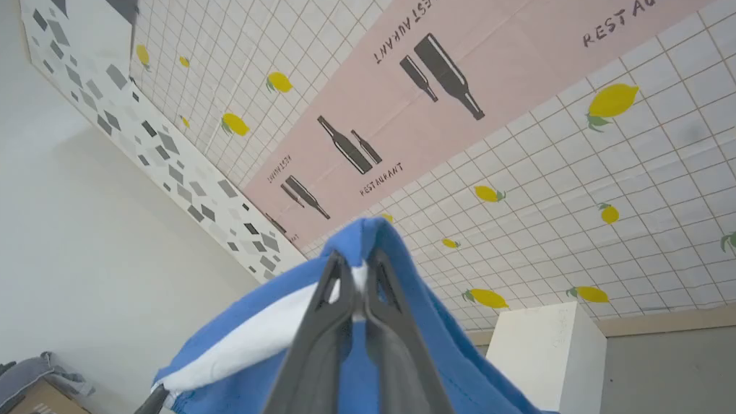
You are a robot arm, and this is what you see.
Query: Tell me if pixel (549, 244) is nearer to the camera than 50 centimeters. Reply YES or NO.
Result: NO
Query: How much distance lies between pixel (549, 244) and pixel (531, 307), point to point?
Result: 22.3 centimeters
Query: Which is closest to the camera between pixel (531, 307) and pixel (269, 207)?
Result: pixel (531, 307)
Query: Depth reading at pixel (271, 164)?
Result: 106.9 centimeters
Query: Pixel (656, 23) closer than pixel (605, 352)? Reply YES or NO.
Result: YES
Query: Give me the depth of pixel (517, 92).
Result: 64.5 centimeters
